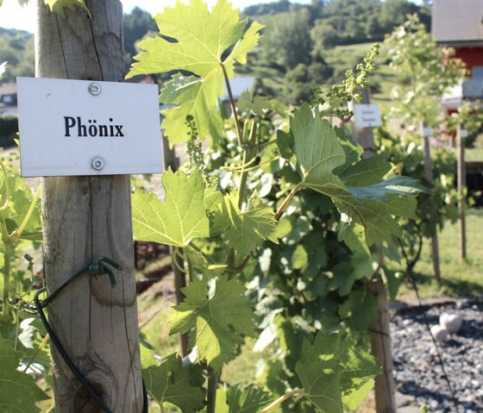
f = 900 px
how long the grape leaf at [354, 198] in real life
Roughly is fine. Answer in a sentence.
Based on the photo, the length of the grape leaf at [354, 198] is estimated at 166 millimetres.
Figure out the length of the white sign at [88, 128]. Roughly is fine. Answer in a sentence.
End to end, the white sign at [88, 128] spans about 137 millimetres.
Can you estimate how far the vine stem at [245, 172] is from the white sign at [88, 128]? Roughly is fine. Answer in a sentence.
Between the white sign at [88, 128] and the vine stem at [245, 172], the distance is 191 millimetres.
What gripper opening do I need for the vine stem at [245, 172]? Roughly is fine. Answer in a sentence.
To fit around the vine stem at [245, 172], the fingers should spread 8 millimetres.
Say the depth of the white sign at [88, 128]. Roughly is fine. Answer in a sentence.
The camera is separated from the white sign at [88, 128] by 866 millimetres.
